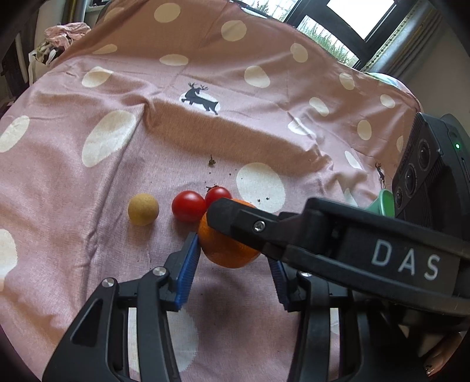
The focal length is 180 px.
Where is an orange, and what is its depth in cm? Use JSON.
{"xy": [224, 251], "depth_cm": 9.9}
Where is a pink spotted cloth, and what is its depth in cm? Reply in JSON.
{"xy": [116, 124], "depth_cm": 14.5}
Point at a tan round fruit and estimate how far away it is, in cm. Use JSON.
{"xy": [144, 208], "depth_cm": 12.5}
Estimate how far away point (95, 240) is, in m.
0.090
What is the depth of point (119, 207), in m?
0.125
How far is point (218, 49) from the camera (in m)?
0.344
